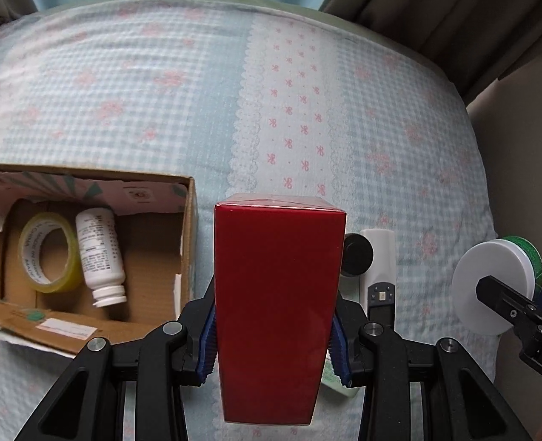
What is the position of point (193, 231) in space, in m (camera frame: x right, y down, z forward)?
(-0.074, 0.010, 0.243)

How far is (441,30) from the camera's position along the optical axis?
492 mm

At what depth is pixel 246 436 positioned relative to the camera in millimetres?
250

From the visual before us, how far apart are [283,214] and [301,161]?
0.970 ft

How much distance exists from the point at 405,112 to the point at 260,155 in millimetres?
325

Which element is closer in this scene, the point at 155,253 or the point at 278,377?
the point at 278,377

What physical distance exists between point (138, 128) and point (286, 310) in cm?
34.5

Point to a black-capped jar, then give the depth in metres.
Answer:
[357,254], 0.300 metres

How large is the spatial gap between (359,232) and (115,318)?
0.34m

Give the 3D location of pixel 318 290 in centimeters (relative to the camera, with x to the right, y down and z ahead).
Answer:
(1.6, 2.3, 8.5)

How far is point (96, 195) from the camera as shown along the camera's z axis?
0.24 metres

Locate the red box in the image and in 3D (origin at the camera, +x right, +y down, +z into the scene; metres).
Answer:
[279,306], at (0.003, 0.029, 0.085)

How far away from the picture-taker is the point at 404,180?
0.40 meters

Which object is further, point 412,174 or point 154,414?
point 412,174

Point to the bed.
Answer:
(145, 93)

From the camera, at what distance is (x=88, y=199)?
0.826 feet

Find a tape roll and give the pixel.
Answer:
(46, 252)

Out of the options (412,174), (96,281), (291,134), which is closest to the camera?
(96,281)

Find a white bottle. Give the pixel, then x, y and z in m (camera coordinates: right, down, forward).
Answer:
[100,257], at (-0.180, 0.040, 0.233)

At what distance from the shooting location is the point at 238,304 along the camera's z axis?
0.278 ft

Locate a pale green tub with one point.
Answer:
(335, 378)

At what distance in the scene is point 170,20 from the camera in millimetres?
385

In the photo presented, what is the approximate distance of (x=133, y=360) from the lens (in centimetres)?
6.8
